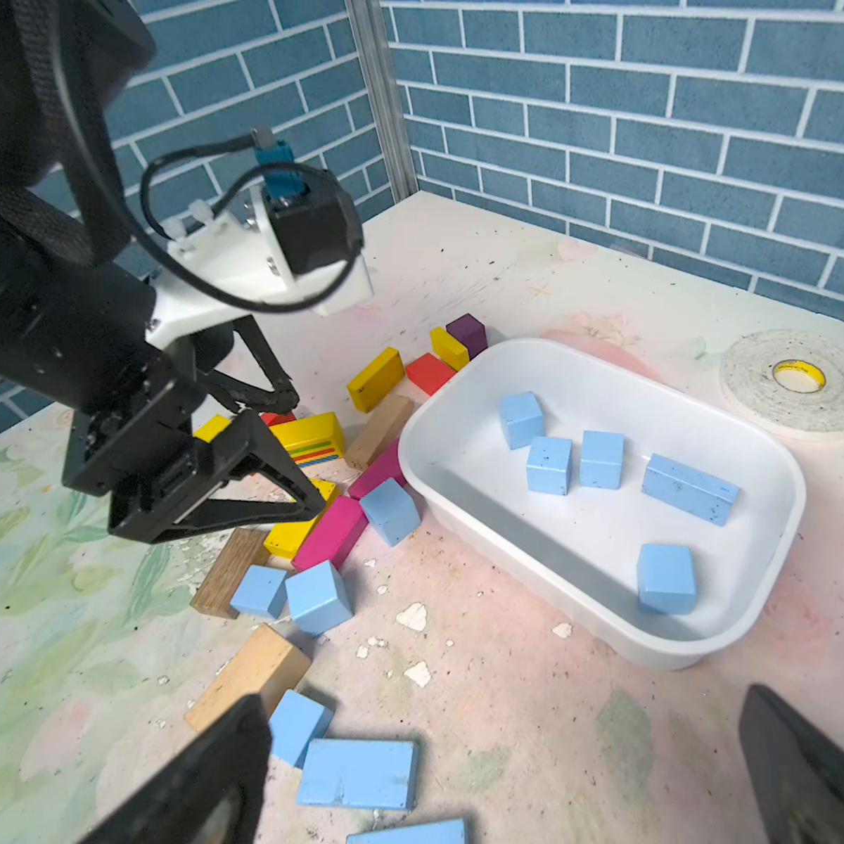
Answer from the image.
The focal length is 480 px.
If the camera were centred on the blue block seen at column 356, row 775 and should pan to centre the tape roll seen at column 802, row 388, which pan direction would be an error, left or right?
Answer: Left.
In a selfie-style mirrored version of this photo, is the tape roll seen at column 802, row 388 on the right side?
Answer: No.
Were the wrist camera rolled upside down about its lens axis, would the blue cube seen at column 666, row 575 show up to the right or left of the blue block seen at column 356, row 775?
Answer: Left.
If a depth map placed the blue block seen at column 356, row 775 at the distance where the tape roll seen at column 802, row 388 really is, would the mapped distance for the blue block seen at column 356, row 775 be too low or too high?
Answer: Too high.
